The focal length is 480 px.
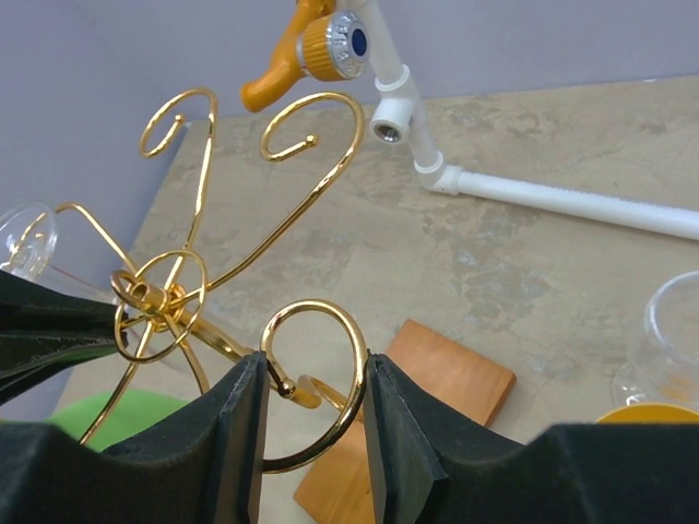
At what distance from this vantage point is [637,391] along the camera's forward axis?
41.1cm

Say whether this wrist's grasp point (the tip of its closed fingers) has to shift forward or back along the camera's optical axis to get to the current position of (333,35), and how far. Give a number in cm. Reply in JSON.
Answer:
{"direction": "forward", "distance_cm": 12.5}

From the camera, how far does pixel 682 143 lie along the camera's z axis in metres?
0.496

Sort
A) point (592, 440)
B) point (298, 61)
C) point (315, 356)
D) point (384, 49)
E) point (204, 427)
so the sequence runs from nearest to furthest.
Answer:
point (592, 440) < point (204, 427) < point (298, 61) < point (384, 49) < point (315, 356)

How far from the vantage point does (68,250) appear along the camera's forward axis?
678mm

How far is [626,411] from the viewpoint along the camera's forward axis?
267mm

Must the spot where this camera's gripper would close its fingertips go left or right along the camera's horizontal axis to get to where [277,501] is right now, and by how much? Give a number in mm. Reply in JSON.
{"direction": "left", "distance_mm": 63}

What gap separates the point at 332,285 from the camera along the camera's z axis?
1.878 ft

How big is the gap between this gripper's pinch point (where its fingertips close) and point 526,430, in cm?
34.7

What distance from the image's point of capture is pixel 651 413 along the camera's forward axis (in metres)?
0.264

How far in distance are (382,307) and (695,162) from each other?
0.342 m

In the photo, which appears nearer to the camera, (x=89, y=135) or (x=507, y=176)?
(x=507, y=176)

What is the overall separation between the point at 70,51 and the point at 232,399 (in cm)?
74.6

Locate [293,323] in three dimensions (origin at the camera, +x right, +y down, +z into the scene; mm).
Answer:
(-68, 74, 568)

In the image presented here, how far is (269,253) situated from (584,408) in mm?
402

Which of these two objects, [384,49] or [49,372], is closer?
[49,372]

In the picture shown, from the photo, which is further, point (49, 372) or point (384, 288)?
point (384, 288)

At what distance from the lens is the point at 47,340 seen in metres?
0.178

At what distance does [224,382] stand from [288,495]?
40.9 cm

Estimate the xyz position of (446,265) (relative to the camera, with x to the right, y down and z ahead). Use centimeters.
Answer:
(10.6, 0.4, 52.9)

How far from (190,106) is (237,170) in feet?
0.610

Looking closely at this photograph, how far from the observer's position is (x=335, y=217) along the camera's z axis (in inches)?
24.30

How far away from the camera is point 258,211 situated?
0.674 metres

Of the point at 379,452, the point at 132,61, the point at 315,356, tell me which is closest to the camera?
the point at 379,452

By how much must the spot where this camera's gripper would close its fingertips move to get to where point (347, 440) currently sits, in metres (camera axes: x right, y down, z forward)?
(0.009, 0.137, 0.317)

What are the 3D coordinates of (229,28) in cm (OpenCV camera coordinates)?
(-16.4, -32.0, 64.1)

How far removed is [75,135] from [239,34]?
28.5cm
